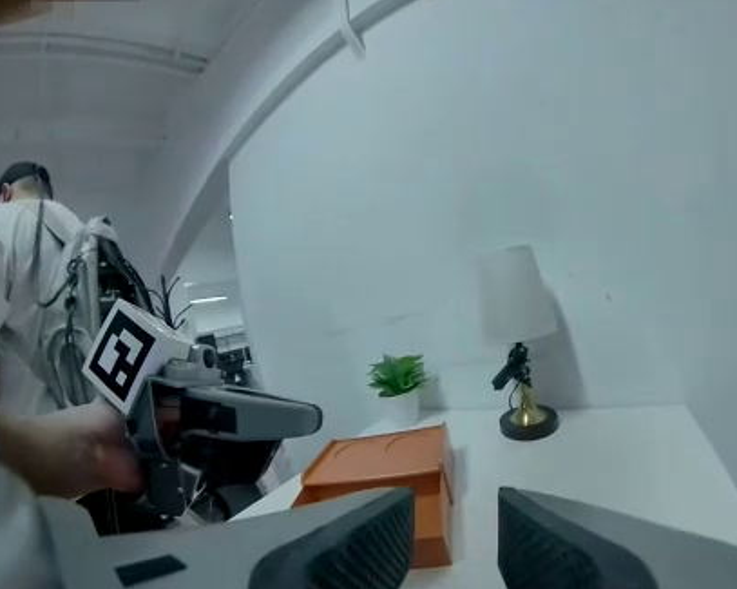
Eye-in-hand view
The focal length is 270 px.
Give me the range from the camera to the orange box. Use millimeters.
377 millimeters.
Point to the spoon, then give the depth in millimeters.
Not in the image.
From the camera, how far is pixel <562, 432>? Use millimeters.
406 millimeters.
